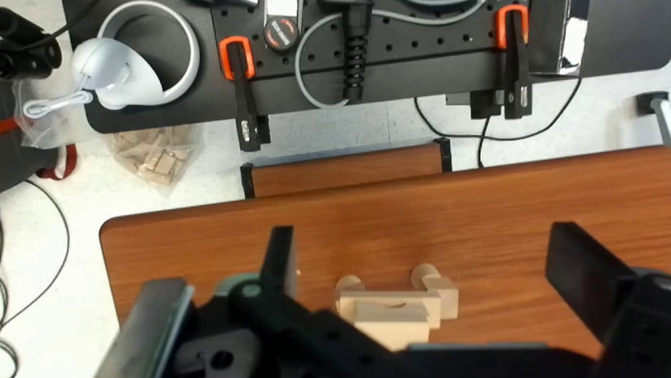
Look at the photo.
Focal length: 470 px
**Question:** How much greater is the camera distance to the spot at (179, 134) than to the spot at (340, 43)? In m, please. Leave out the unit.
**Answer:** 0.738

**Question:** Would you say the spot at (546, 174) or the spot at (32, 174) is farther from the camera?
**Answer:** spot at (32, 174)

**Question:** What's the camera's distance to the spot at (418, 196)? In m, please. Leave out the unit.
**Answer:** 0.472

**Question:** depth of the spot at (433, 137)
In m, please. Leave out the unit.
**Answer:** 1.168

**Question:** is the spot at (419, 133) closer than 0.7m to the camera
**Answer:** nope

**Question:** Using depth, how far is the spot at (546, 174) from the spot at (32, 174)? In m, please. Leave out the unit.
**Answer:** 1.155

